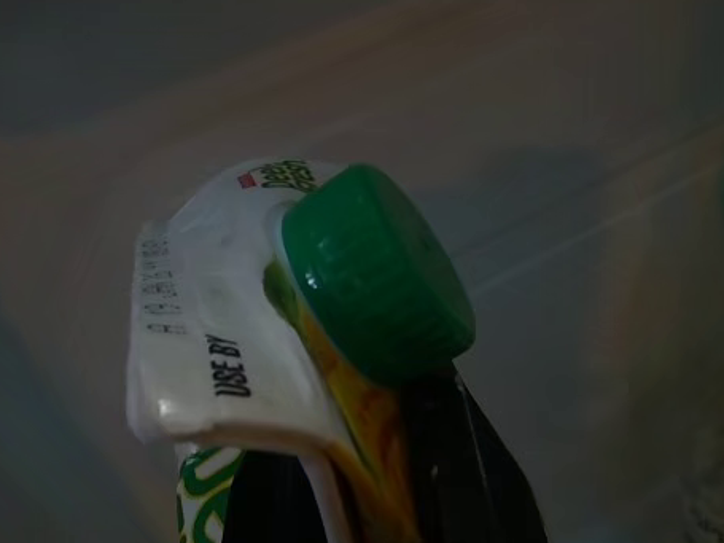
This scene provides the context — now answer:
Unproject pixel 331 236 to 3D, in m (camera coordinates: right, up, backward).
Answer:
(-0.003, 0.004, -0.069)

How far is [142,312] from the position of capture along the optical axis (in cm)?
6.5

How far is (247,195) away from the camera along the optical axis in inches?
3.41

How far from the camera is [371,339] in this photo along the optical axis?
0.224 feet

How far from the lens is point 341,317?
0.07 m

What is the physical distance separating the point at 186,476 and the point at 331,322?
4.2 cm

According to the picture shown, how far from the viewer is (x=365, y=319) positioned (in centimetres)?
6.7

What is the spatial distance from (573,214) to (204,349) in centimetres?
21.1

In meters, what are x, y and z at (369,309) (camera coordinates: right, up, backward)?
(0.001, -0.004, -0.067)

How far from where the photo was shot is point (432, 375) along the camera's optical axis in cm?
7.6

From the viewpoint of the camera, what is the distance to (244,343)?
62 mm

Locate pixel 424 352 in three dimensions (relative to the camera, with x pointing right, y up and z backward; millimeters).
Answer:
(7, -9, -71)

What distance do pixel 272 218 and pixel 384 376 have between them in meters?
0.02

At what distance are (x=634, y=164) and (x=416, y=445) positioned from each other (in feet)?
0.69

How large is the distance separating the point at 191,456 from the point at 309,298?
3.8cm

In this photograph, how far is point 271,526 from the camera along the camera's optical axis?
0.208ft

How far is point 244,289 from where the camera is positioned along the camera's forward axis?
6.7cm
